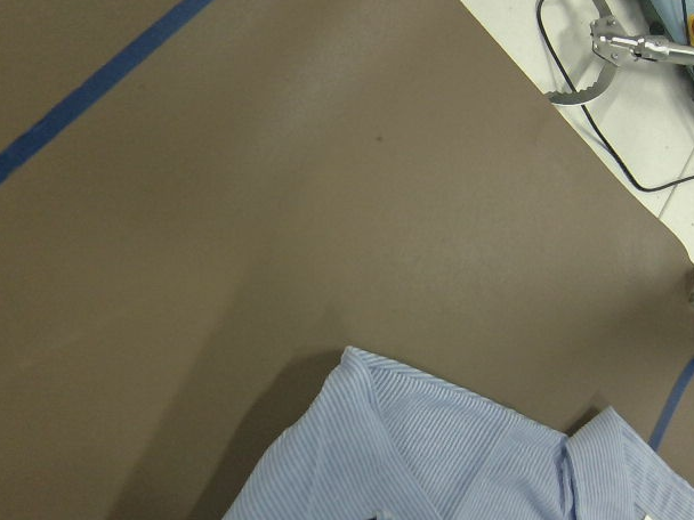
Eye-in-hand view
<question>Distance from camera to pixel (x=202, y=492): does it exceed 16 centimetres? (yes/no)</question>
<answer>yes</answer>
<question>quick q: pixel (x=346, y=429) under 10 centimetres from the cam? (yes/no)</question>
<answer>no</answer>
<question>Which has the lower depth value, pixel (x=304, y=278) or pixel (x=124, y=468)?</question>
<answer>pixel (x=124, y=468)</answer>
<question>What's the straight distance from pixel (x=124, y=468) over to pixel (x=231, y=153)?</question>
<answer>roughly 15.9 centimetres</answer>
